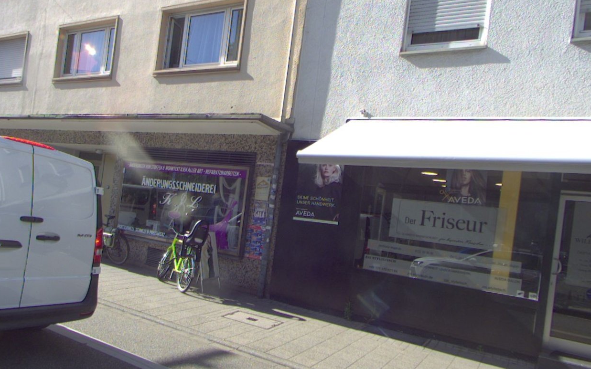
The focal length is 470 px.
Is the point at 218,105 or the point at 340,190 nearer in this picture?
the point at 340,190

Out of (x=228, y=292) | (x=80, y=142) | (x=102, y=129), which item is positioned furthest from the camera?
(x=80, y=142)

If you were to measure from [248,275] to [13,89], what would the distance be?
9322mm

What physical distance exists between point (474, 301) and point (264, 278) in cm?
340

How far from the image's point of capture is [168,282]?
846 cm

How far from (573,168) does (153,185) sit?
751 cm

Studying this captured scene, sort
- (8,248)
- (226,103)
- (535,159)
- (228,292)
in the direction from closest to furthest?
(8,248) < (535,159) < (228,292) < (226,103)

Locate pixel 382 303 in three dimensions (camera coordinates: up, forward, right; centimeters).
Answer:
(-180, 753, 135)

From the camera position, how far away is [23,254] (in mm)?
3700

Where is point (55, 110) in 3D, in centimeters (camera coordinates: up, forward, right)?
(187, 1183, -631)

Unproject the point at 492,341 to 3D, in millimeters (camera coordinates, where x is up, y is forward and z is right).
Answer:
(-2090, 6805, 2693)

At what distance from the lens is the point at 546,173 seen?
5179mm

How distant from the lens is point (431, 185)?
629 inches

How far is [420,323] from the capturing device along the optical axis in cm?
722

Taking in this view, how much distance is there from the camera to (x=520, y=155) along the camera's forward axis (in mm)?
5277

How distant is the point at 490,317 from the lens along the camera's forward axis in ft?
22.6

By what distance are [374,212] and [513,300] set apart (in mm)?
4183

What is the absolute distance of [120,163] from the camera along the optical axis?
34.6ft

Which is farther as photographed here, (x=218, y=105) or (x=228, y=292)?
(x=218, y=105)

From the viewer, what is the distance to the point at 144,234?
10.1 metres

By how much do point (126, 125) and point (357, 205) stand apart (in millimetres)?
5188

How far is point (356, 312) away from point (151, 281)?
378 cm
